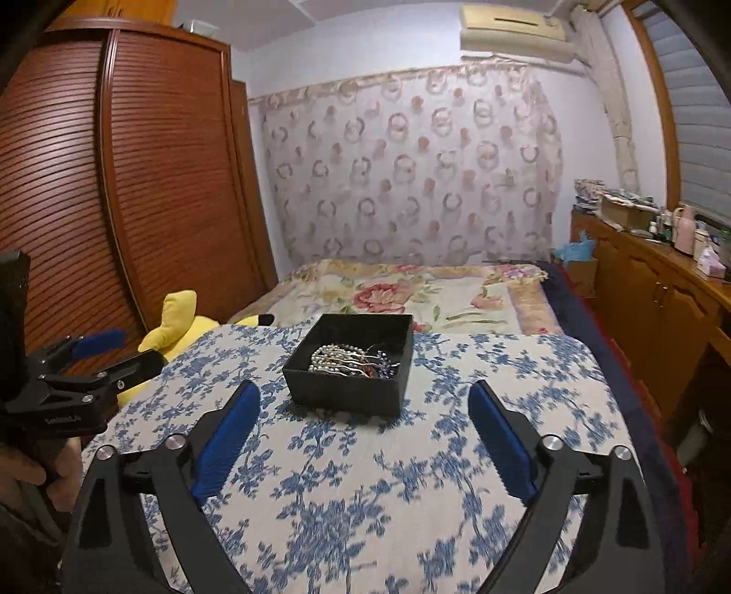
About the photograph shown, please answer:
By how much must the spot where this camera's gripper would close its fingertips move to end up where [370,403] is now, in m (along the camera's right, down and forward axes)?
(0.006, 0.063, 0.155)

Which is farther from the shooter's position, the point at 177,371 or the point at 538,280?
the point at 538,280

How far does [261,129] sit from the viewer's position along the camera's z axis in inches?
75.91

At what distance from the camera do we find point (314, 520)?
0.188 m

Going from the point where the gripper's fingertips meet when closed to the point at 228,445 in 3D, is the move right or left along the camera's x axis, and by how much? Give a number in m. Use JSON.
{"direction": "left", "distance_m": 0.047}

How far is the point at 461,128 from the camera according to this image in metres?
1.628

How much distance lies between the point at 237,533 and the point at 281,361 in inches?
10.53

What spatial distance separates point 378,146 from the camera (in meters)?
1.842

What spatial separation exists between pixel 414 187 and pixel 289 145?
1.065 metres

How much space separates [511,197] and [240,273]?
73.04 inches

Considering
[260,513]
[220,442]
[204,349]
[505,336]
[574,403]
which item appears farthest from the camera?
[204,349]

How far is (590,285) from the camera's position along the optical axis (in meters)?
1.378

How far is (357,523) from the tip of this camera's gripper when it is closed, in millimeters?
151

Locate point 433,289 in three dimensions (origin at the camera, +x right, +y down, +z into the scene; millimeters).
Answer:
(311, -87, 1234)

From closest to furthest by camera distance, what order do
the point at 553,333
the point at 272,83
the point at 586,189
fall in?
the point at 553,333, the point at 586,189, the point at 272,83

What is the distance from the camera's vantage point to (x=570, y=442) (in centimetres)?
20.3

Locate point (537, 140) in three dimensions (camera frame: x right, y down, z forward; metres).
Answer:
(1.246, -1.207, 1.479)

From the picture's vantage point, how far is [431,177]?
6.097 ft

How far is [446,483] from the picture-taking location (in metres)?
0.206

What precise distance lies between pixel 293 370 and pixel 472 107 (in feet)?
6.951

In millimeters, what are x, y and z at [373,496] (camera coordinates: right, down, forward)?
(8, 164, 206)

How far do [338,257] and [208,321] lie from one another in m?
1.665

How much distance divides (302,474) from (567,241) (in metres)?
2.358

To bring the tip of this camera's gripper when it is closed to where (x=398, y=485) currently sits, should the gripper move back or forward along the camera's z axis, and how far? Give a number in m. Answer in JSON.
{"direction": "forward", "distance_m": 0.084}

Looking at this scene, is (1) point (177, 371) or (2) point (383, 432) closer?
(2) point (383, 432)

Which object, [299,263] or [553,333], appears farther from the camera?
[299,263]

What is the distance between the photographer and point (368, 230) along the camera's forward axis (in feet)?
7.068
